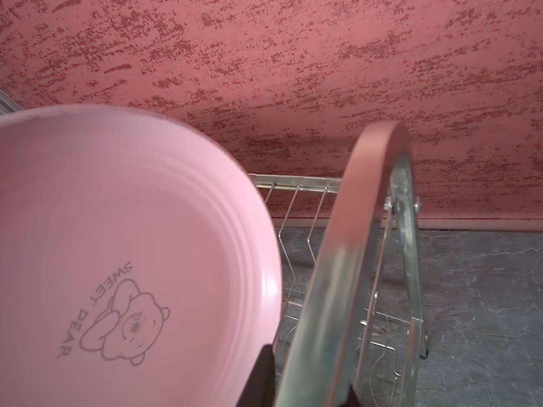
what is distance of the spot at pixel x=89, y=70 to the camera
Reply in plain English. The scene depth at the spot at pixel x=89, y=70 is 48.6 centimetres.
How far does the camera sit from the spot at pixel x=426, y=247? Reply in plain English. Along the camera's viewing axis, the spot at pixel x=426, y=247 is 46.8 centimetres out.
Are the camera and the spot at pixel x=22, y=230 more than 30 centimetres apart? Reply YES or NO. NO
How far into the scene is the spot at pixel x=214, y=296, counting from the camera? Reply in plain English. The picture puts the spot at pixel x=214, y=296 at a depth of 18.8 centimetres.
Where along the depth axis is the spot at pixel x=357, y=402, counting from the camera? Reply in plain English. The estimated depth of the spot at pixel x=357, y=402 from the camera is 6.7 centimetres.
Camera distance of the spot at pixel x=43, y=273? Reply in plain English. The spot at pixel x=43, y=273 has a depth from the camera of 13.8 centimetres.
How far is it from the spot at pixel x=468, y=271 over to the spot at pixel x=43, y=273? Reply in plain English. The distance separating the spot at pixel x=468, y=271 and the spot at pixel x=43, y=273 is roughly 51.4 centimetres.
